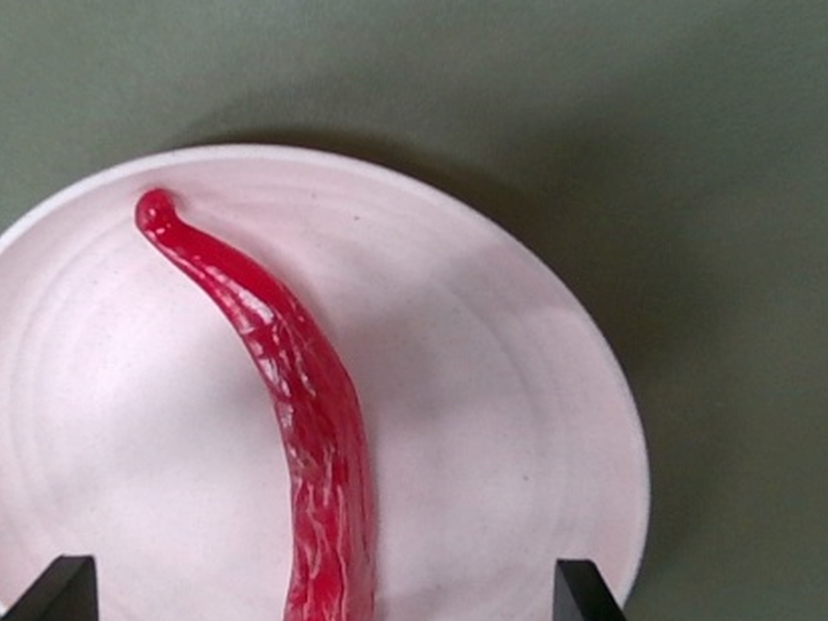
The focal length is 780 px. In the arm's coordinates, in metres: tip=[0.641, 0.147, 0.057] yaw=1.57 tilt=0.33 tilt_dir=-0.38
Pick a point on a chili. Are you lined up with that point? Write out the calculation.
Chili: at (328, 461)
Where the gripper would land: (362, 438)
Offset right in the image ≈ -0.009 m
Offset up in the image ≈ -0.003 m
Image right, in the arm's axes = (cos(yaw), sin(yaw)) = (cos(1.57), sin(1.57)) = (0.001, 1.000)
Image up, in the arm's axes = (-sin(yaw), cos(yaw)) = (-1.000, 0.001)
Move = offset right × image right + offset up × image up = -0.009 × (0.001, 1.000) + (-0.003) × (-1.000, 0.001) = (0.003, -0.009) m
New position = tip + move = (0.641, 0.147) + (0.003, -0.009) = (0.644, 0.138) m
Length of the move = √(0.003² + (-0.009)²) = 0.009 m
Lined up (within 0.02 m)? 0.009 < 0.02, so yes
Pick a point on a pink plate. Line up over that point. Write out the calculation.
Pink plate: at (89, 394)
Where the gripper would land: (362, 438)
Offset right in the image ≈ -0.081 m
Offset up in the image ≈ 0.006 m
Image right, in the arm's axes = (cos(yaw), sin(yaw)) = (cos(1.57), sin(1.57)) = (0.001, 1.000)
Image up, in the arm's axes = (-sin(yaw), cos(yaw)) = (-1.000, 0.001)
Move = offset right × image right + offset up × image up = -0.081 × (0.001, 1.000) + 0.006 × (-1.000, 0.001) = (-0.006, -0.081) m
New position = tip + move = (0.641, 0.147) + (-0.006, -0.081) = (0.635, 0.066) m
Length of the move = √((-0.006)² + (-0.081)²) = 0.081 m
Lined up to begin with (within 0.02 m)? 0.081 ≥ 0.02, so no
